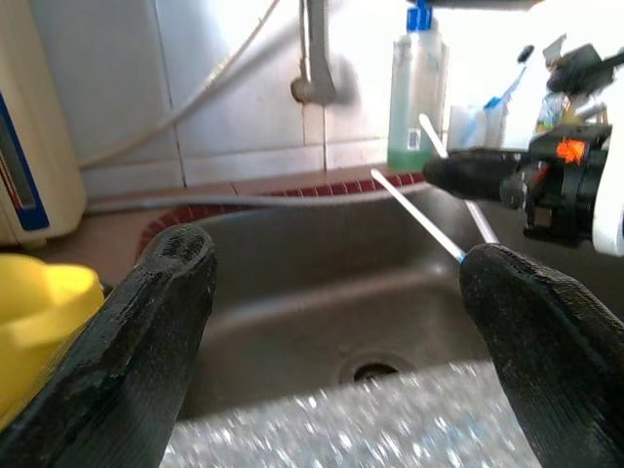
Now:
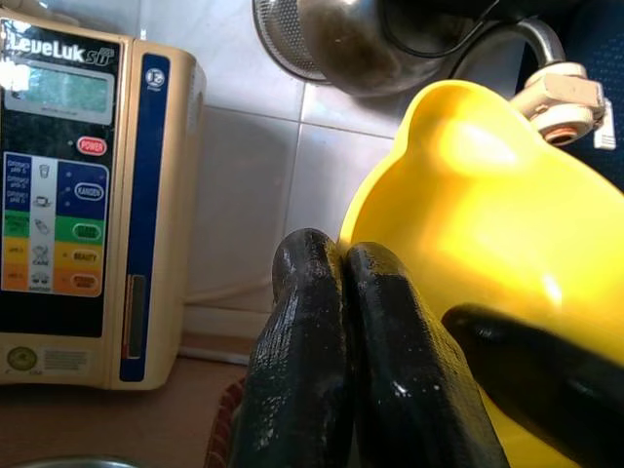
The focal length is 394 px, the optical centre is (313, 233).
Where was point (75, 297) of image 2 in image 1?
out of view
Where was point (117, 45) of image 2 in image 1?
out of view
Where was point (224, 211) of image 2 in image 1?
[89, 55]
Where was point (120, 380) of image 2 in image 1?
[24, 230]
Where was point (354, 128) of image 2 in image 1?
out of view
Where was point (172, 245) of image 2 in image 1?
[20, 78]
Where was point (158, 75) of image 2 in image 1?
out of view
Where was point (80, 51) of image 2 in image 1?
out of view
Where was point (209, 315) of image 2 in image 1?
[113, 173]
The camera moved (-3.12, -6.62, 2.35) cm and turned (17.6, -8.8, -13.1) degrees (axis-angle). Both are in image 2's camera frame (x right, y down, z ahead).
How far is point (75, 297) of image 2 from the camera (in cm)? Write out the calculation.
Match in image 1: out of view, so can't triangulate
Depth by eye ≈ 29.4 cm
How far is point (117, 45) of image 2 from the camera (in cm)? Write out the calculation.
Match in image 1: out of view, so can't triangulate
Depth by eye ≈ 27.7 cm
